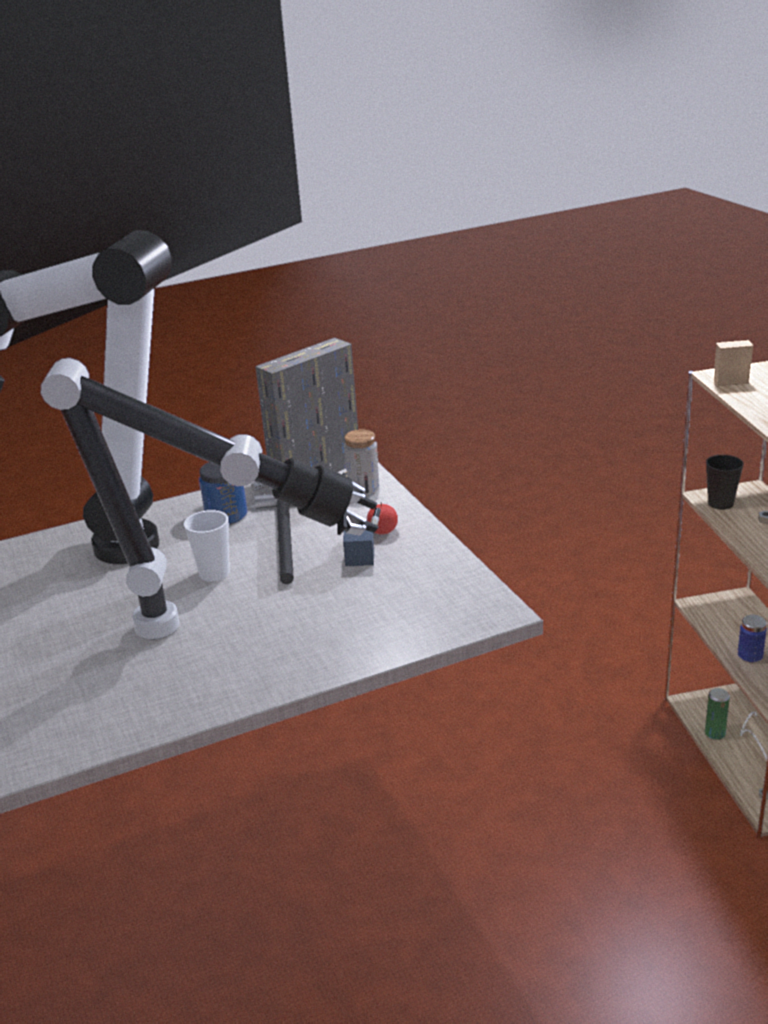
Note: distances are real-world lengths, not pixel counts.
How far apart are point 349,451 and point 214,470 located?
26.8cm

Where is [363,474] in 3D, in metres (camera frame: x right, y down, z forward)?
(-0.041, -0.075, 2.255)

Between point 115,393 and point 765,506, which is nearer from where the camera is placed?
point 115,393

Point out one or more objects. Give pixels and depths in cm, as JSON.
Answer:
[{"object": "cup", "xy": [209, 543], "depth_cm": 199.3}]

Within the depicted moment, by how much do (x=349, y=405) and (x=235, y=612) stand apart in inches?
23.14

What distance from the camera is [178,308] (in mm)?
6238

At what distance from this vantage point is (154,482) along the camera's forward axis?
441.5cm

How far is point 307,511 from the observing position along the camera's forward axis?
175.1 centimetres

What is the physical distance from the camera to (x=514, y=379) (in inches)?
200.08

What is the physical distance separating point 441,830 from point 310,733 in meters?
0.506

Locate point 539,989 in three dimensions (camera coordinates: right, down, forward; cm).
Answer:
(31.9, 97.8, 231.6)

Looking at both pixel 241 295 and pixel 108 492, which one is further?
pixel 241 295

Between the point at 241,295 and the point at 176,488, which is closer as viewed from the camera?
the point at 176,488

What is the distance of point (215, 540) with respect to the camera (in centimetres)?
199.4

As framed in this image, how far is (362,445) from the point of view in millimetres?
2227

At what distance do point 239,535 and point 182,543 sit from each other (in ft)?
0.359

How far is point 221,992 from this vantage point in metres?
2.357

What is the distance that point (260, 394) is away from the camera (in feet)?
7.350
